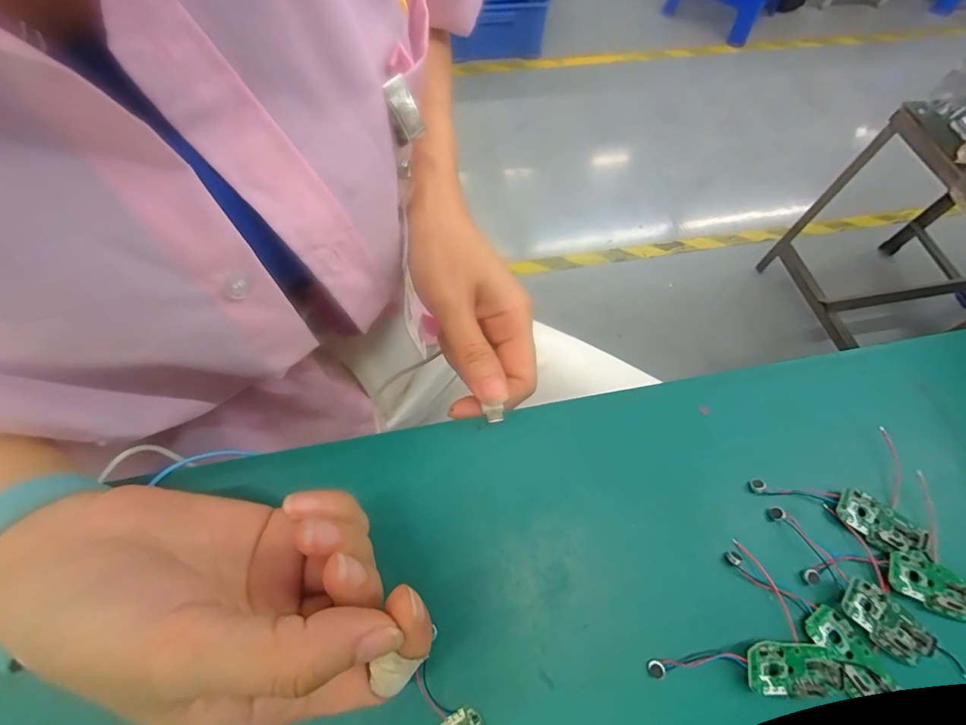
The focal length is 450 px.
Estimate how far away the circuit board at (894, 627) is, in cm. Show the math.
Edge pixels: (850, 581), (931, 656)
Actual span ~ 4.5 cm
Span in the image = sqrt((931 - 850)**2 + (656 - 581)**2) = 110 px
Depth = focal length * actual span / span in the image = 450 * 4.5 / 110 = 18.4 cm
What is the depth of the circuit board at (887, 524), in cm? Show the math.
Edge pixels: (838, 498), (926, 552)
Actual span ~ 4.7 cm
Span in the image = sqrt((926 - 838)**2 + (552 - 498)**2) = 103 px
Depth = focal length * actual span / span in the image = 450 * 4.7 / 103 = 20.5 cm
